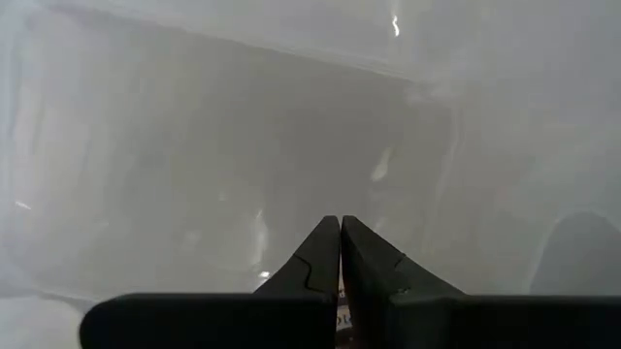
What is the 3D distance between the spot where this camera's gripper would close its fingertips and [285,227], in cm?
3.3

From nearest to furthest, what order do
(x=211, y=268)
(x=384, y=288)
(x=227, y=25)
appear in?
1. (x=384, y=288)
2. (x=227, y=25)
3. (x=211, y=268)

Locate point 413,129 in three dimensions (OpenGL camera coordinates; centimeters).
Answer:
(4.1, 1.9, -12.6)

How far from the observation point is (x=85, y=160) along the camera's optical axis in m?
0.127

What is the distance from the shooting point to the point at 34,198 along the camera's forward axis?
131 mm

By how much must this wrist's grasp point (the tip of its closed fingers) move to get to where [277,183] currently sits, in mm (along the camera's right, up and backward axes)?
(-24, 16, -21)

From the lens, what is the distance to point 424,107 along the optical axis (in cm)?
12.5

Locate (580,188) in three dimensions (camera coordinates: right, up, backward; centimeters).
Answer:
(11.4, -0.5, -13.2)

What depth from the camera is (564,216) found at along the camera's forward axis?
135mm

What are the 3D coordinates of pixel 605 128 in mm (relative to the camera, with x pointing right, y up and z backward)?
(120, 20, -127)

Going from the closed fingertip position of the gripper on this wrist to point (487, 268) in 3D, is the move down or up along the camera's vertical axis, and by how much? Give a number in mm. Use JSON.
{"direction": "down", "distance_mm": 22}

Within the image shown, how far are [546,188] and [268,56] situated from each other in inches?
5.03

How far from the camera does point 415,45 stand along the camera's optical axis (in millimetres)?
120

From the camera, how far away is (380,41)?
11.9 cm

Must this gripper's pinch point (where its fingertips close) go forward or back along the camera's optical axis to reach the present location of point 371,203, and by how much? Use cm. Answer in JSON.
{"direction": "forward", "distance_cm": 2.3}

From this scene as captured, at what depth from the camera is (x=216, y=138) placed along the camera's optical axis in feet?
0.414

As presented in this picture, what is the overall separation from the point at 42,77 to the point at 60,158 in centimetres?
3.2

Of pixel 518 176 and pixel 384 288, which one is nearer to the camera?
pixel 384 288

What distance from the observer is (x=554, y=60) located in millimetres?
122

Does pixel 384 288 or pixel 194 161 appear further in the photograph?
pixel 194 161

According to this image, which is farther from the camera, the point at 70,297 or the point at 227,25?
the point at 70,297

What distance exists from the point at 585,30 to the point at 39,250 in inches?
9.51

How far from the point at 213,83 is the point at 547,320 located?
0.395 ft

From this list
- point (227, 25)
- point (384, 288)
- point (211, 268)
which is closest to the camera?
point (384, 288)

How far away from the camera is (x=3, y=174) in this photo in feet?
0.421

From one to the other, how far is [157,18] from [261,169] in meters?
0.068
